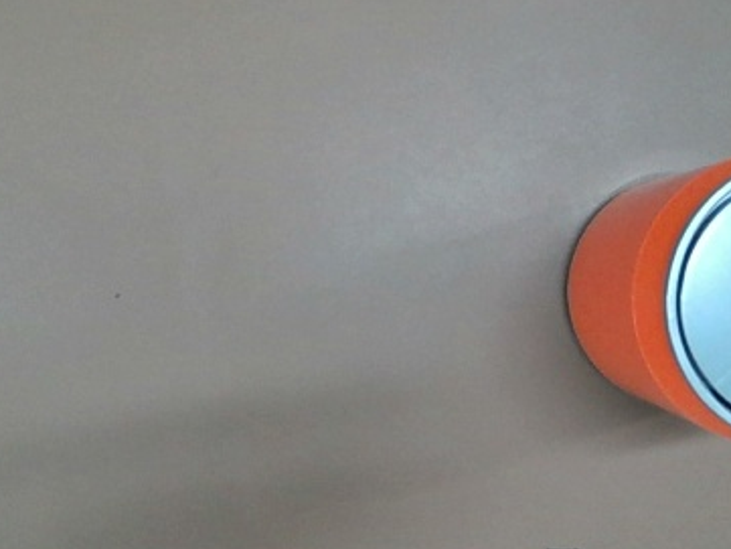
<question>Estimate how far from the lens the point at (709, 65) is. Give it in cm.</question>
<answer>63.3 cm</answer>
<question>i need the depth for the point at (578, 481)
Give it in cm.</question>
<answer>64.3 cm</answer>
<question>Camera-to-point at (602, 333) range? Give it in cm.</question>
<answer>55.2 cm</answer>
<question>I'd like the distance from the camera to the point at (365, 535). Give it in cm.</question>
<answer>65.0 cm</answer>
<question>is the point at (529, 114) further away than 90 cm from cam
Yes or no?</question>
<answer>no</answer>
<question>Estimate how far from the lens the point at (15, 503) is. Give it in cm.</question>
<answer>65.7 cm</answer>
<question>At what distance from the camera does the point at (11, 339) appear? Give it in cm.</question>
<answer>65.4 cm</answer>
